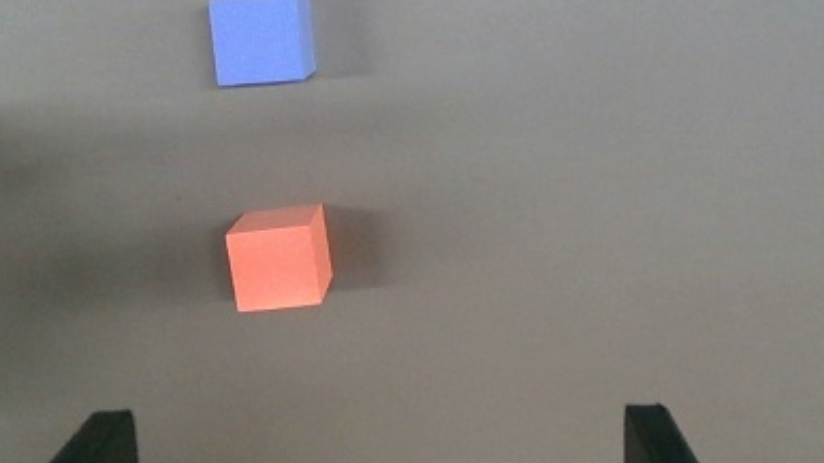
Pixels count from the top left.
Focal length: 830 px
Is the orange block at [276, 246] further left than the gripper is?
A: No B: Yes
B
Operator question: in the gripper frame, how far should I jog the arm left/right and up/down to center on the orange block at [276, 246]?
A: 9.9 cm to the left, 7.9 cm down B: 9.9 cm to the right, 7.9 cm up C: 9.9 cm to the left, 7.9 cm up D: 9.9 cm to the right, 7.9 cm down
A
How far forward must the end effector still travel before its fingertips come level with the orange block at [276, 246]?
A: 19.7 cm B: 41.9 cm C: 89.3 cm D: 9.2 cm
B
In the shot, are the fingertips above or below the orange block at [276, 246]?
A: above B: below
B
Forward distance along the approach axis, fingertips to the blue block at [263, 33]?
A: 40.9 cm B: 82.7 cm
A
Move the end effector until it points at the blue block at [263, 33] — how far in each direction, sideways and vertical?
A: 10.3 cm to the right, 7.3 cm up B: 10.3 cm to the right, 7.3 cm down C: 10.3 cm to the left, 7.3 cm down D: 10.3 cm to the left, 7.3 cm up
D
